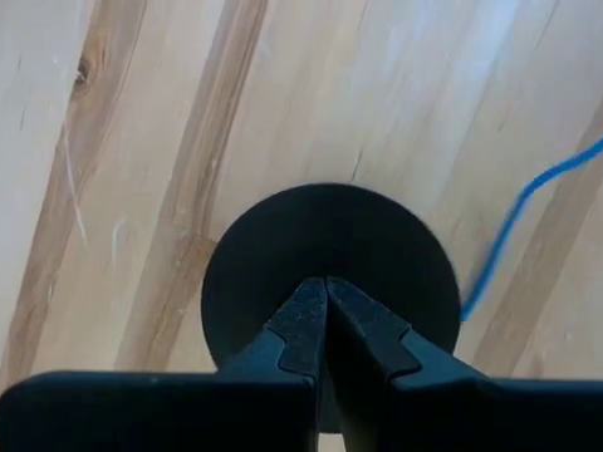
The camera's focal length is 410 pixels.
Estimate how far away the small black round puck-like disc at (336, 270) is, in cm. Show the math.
Real span ≈ 7.8 cm
Endpoints: (205, 279), (450, 263)
Span in pixels = √((450 - 205)² + (279 - 263)²) = 246 px
Distance = focal length · real span / span in pixels = 410 · 7.8 / 246 = 13.0 cm
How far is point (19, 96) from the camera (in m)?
0.140
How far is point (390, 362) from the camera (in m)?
0.062
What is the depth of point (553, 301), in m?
0.129
